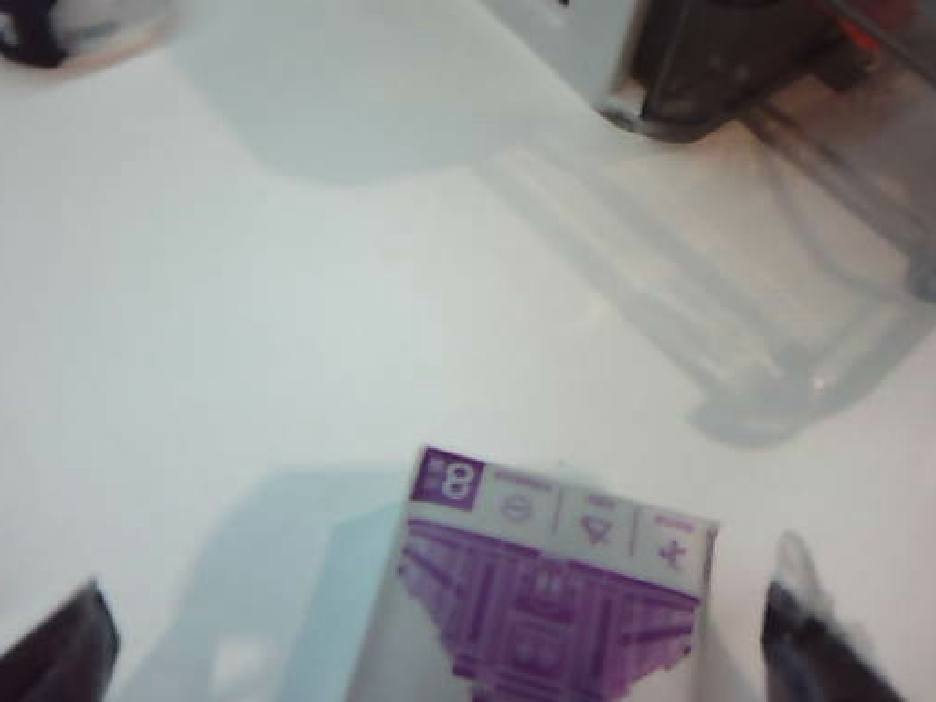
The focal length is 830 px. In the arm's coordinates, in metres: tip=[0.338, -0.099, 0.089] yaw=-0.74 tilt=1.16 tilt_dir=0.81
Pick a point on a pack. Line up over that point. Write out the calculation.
Pack: at (558, 587)
Going straight down, the gripper lands at: (433, 678)
Gap right in the image ≈ 0.019 m
Gap up in the image ≈ 0.013 m
Image right, in the arm's axes = (cos(yaw), sin(yaw)) = (cos(-0.74), sin(-0.74)) = (0.738, -0.674)
Image up, in the arm's axes = (-sin(yaw), cos(yaw)) = (0.674, 0.738)
Move = gap right * image right + gap up * image up = 0.019 * (0.738, -0.674) + 0.013 * (0.674, 0.738) = (0.023, -0.003) m
Target = tip + move = (0.338, -0.099) + (0.023, -0.003) = (0.361, -0.102) m
Distance to move = sqrt(0.023^2 + (-0.003)^2) = 0.023 m
Lined up before the move (within 0.02 m)? 0.023 >= 0.02, so no
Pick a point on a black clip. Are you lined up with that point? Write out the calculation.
Black clip: at (30, 10)
Going straight down, the gripper lands at: (433, 678)
Gap right in the image ≈ -0.115 m
Gap up in the image ≈ 0.154 m
Image right, in the arm's axes = (cos(yaw), sin(yaw)) = (cos(-0.74), sin(-0.74)) = (0.738, -0.674)
Image up, in the arm's axes = (-sin(yaw), cos(yaw)) = (0.674, 0.738)
Move = gap right * image right + gap up * image up = -0.115 * (0.738, -0.674) + 0.154 * (0.674, 0.738) = (0.019, 0.191) m
Target = tip + move = (0.338, -0.099) + (0.019, 0.191) = (0.357, 0.092) m
Distance to move = sqrt(0.019^2 + 0.191^2) = 0.192 m
Lined up (within 0.02 m)? 0.192 >= 0.02, so no
